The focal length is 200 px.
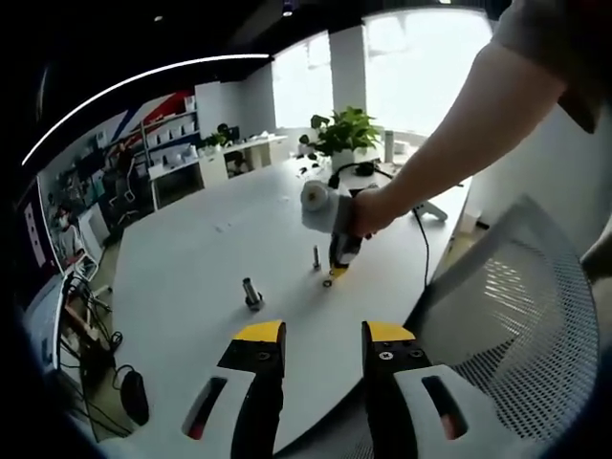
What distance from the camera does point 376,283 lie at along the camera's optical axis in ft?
1.249

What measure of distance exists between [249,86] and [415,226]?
18.815 feet

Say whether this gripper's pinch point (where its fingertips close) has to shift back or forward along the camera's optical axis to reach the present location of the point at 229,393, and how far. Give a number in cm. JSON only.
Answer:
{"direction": "back", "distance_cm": 7.8}

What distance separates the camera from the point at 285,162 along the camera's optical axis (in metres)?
1.359

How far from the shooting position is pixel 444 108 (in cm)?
169.0

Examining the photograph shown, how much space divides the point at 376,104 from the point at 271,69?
117.11 inches

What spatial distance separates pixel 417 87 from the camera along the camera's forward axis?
1.773 m

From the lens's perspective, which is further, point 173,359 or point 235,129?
point 235,129

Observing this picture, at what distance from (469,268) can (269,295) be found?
14.42 inches

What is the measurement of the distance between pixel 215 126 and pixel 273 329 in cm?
608.7

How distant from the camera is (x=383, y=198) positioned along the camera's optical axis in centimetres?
26.1

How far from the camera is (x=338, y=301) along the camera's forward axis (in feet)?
1.150

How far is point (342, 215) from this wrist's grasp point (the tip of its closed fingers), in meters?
0.184

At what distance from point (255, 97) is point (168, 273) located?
5344mm

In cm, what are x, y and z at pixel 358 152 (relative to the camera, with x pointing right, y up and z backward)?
(20.7, 44.4, -104.1)

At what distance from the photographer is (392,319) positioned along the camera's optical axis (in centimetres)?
30.5

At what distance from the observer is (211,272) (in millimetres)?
433

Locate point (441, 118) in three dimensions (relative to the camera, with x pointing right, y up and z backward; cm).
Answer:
(141.3, 134.7, -177.8)

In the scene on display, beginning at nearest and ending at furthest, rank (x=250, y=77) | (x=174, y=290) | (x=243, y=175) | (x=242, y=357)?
(x=242, y=357) → (x=174, y=290) → (x=243, y=175) → (x=250, y=77)

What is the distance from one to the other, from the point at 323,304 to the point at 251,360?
0.292 metres

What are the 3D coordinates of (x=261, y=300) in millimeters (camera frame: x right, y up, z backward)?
(-108, -123, -347)

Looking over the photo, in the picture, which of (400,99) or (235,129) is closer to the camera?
(400,99)

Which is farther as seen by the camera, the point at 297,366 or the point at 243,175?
the point at 243,175

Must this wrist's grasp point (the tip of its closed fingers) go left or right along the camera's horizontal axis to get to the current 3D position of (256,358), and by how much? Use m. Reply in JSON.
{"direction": "left", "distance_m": 0.024}

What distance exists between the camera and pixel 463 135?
15.7cm

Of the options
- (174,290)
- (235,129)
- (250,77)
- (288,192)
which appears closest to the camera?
(174,290)

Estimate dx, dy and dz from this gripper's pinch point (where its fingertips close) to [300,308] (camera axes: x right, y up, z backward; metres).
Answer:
(-0.032, -0.083, -0.218)
